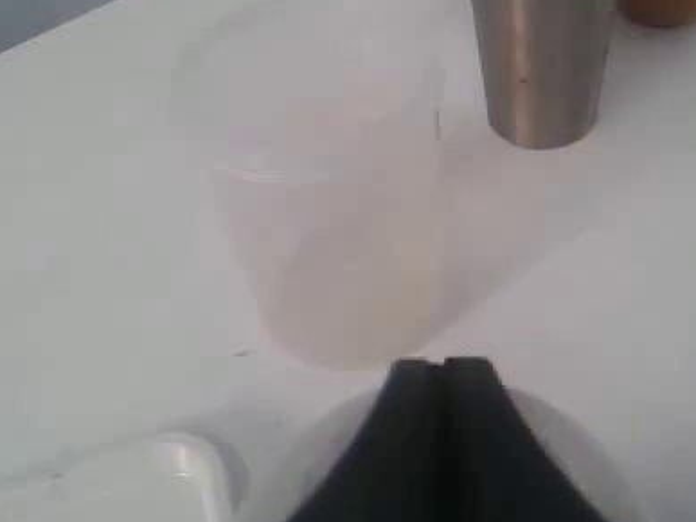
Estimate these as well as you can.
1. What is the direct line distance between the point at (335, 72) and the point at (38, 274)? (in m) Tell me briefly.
Around 0.207 meters, point to point.
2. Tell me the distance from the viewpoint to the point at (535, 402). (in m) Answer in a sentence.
Its depth is about 0.373 meters.
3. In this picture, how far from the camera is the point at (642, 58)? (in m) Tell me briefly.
Maybe 0.515 meters.
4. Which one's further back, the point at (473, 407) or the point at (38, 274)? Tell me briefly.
Farther: the point at (38, 274)
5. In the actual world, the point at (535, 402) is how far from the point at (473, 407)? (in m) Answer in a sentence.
It's about 0.283 meters.
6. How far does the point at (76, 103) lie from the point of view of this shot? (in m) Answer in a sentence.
The point at (76, 103) sits about 0.572 meters away.
